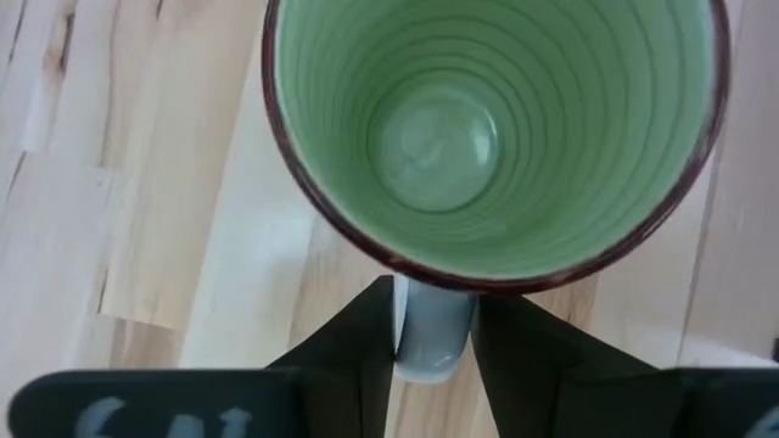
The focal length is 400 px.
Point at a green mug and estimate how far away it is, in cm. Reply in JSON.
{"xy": [496, 125], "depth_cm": 15.2}
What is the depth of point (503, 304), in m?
0.083
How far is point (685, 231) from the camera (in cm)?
17.7
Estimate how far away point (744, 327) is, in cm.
17.6
